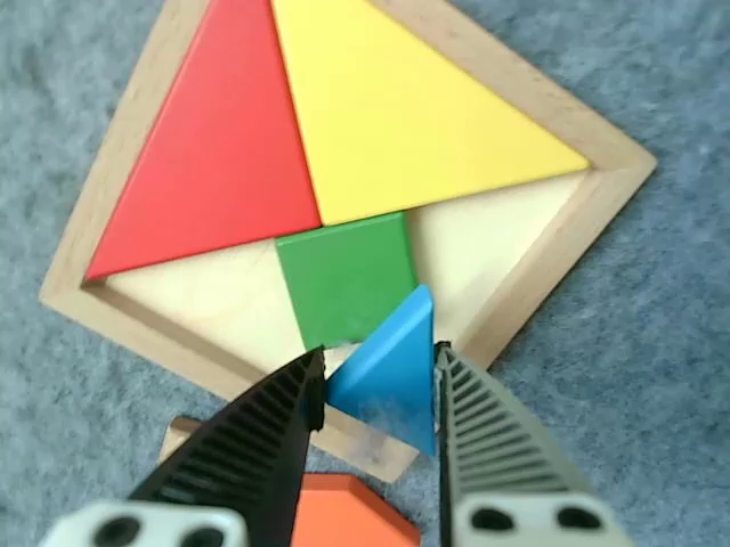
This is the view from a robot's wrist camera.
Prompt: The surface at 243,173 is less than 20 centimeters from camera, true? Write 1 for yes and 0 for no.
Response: 1

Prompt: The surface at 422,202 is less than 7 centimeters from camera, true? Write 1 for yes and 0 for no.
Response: 0

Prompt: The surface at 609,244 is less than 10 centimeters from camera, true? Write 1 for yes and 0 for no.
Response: 0

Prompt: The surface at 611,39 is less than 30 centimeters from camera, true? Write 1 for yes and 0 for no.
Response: 1

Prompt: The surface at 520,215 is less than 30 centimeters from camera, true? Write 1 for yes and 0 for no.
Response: 1

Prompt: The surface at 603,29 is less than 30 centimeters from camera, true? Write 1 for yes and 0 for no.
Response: 1

